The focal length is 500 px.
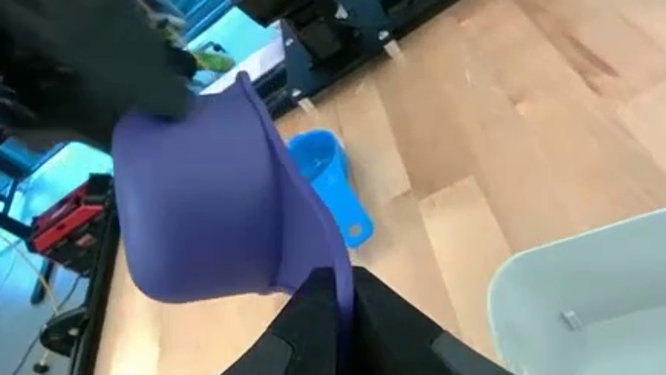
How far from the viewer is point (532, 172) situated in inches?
13.88

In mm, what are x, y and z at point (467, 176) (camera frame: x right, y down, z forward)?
(99, -8, 379)

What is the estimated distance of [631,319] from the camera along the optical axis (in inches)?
10.50

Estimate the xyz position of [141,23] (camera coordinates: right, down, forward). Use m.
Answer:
(-0.060, -0.051, 0.152)

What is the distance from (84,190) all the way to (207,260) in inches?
94.35

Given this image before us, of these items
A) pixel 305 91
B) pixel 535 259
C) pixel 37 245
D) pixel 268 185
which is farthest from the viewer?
pixel 37 245

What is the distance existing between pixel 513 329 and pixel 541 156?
168 millimetres

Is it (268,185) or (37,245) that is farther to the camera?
(37,245)

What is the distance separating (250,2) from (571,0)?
0.27 metres

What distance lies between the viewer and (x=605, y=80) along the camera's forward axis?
0.36 meters

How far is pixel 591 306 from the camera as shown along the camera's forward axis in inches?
10.27

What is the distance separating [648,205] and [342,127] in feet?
0.90

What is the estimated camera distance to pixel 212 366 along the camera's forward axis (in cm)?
41.8

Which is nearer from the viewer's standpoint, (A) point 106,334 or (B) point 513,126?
(B) point 513,126

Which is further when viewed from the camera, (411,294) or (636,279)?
(411,294)

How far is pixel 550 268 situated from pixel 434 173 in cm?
17.2

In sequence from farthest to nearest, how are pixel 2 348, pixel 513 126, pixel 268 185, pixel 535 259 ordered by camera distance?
pixel 2 348, pixel 513 126, pixel 535 259, pixel 268 185

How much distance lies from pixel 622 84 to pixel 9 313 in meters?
3.46

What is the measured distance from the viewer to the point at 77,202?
221.1 centimetres

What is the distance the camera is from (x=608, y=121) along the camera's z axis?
34.3 cm

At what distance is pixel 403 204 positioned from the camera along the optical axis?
0.40 meters

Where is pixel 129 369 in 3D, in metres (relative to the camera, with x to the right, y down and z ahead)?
(-0.206, 0.184, 0.479)

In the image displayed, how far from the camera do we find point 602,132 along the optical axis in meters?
0.34
